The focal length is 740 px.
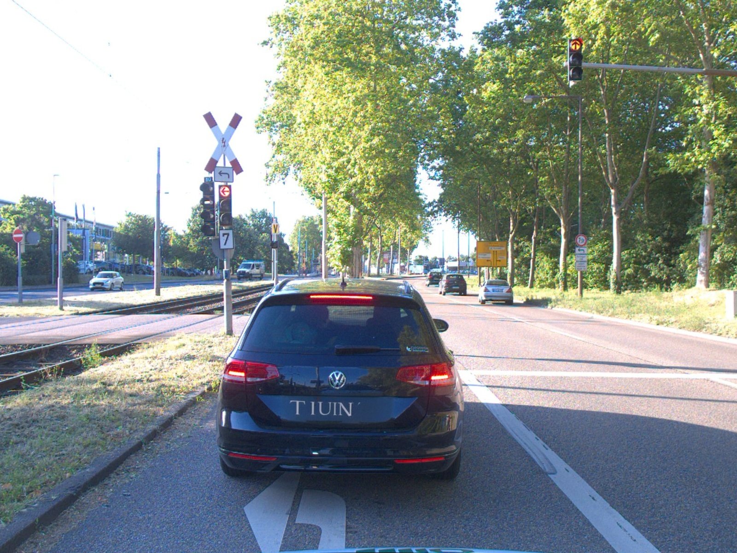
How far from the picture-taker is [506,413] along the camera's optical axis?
27.2 ft

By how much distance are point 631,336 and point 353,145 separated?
61.7 ft

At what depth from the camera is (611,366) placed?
41.6ft

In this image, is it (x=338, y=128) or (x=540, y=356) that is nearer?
(x=540, y=356)

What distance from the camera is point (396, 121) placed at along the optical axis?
35.8 metres

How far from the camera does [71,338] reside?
16622mm

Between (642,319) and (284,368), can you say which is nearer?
(284,368)

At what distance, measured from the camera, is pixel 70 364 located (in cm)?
1216

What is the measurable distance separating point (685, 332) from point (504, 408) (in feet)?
47.8

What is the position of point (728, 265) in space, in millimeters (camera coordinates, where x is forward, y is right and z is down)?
(42009, 20395, -620)

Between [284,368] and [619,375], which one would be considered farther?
[619,375]

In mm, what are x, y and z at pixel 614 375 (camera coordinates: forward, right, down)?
(11503, 3808, 1463)

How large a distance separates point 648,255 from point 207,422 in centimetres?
4869

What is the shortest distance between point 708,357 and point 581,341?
3521mm

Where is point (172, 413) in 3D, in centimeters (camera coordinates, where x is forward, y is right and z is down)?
(754, -198, 132)

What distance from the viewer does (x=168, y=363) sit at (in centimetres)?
1108

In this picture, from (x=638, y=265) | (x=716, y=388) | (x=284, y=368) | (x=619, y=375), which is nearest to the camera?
(x=284, y=368)

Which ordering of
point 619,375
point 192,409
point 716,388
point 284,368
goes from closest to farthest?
point 284,368 < point 192,409 < point 716,388 < point 619,375

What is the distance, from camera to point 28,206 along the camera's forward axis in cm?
7160

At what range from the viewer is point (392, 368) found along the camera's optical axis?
15.8 feet

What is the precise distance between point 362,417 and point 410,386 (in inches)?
14.3

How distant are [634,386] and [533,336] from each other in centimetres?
844

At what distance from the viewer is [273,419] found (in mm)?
4685
